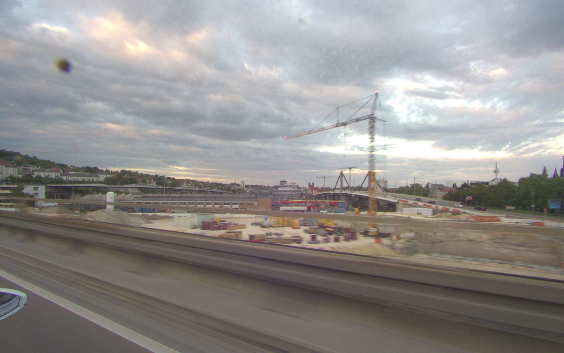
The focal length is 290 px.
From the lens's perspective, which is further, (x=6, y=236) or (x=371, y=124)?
(x=371, y=124)

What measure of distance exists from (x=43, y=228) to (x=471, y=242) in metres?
83.3

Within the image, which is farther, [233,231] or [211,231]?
[211,231]

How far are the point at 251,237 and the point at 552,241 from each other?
2595 inches

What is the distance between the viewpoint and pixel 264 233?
5951cm

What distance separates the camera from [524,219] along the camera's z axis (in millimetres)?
78600

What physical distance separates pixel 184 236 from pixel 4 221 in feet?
146

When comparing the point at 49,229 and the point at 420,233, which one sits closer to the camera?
the point at 49,229

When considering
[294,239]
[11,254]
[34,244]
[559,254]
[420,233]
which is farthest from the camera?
[420,233]

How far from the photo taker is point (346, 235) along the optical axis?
167 feet

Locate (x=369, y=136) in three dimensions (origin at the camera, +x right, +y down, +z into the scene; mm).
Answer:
(22532, -11243, 74935)

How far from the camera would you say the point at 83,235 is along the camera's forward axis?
534 cm

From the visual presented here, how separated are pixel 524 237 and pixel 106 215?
103862mm

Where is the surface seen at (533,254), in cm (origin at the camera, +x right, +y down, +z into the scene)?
(5436, 1502, 6242)

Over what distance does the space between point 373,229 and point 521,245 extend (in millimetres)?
32271

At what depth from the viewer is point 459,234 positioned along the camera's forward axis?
239 ft

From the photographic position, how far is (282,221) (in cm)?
6999

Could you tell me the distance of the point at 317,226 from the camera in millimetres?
72214

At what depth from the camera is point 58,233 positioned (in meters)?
5.90

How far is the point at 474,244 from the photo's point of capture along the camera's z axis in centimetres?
6895

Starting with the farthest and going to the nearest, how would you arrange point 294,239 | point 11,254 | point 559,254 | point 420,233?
1. point 420,233
2. point 559,254
3. point 294,239
4. point 11,254

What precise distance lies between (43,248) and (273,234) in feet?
175

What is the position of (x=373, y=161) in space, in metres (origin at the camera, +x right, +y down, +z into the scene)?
(23.40, -5.00, 74.28)
